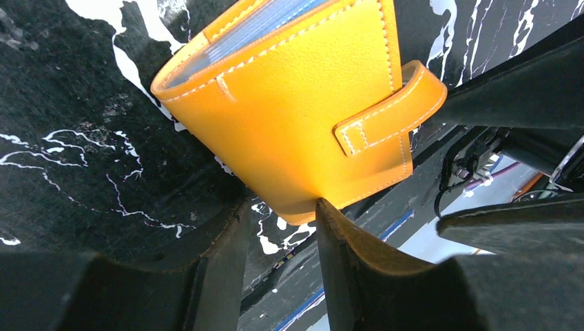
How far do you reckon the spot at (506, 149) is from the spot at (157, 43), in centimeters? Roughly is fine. Approximately 35 centimeters.
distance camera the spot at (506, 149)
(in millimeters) About 307 millimeters.
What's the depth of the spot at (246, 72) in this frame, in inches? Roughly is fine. Around 3 inches.
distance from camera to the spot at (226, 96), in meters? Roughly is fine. About 0.09 meters.
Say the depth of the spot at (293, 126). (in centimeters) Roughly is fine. I'd say 10 centimeters.
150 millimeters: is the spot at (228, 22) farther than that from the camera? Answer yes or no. no
